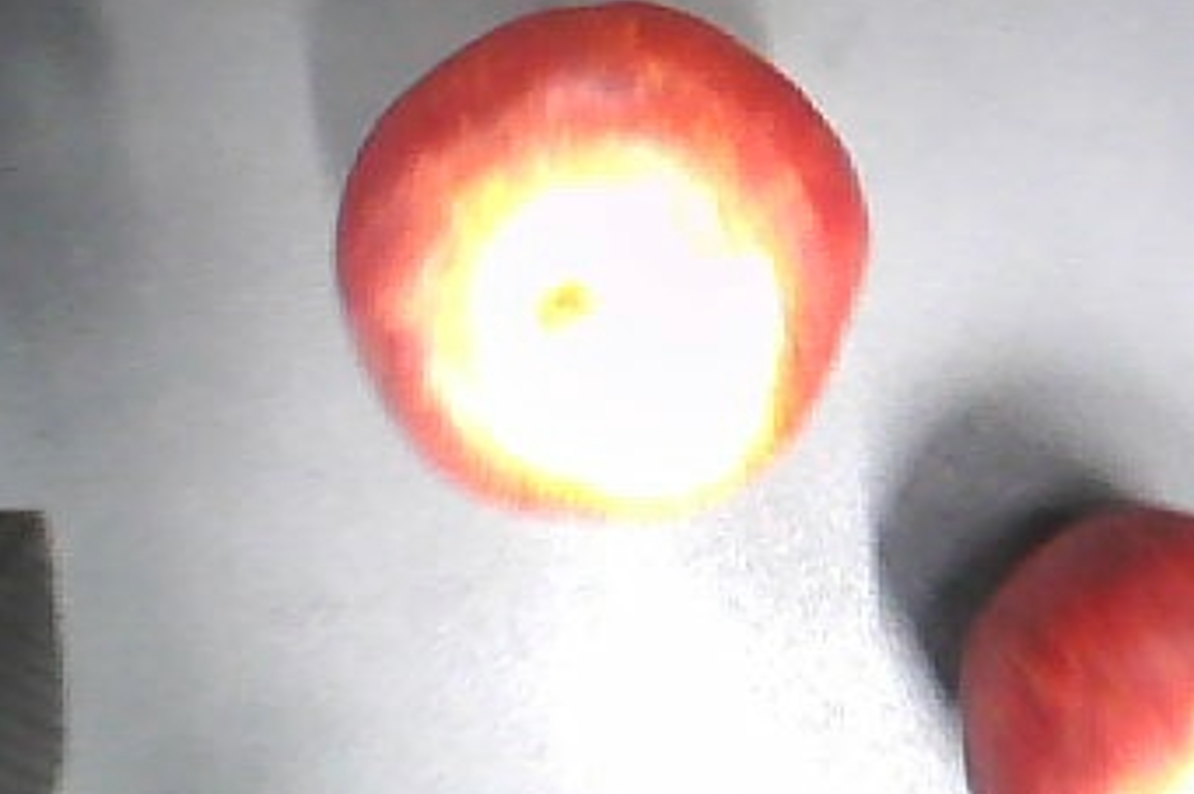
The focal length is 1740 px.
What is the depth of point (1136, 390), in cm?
30.8
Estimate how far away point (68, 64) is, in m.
0.285
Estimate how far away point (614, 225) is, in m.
0.217
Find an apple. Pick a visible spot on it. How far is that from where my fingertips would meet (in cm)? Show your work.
Where the fingertips would meet: pixel (655, 644), depth ≈ 12.0 cm
Apple: pixel (604, 222), depth ≈ 21.7 cm
Ahead = object depth - fingertip depth = 21.7 - 12.0 = 9.7 cm
Right of the fingertips ≈ -0.6 cm
Down from the fingertips ≈ -2.9 cm
Total distance = sqrt(ahead^2 + right^2 + down^2) = sqrt(9.7^2 + (-0.6)^2 + (-2.9)^2) = 10.1 cm
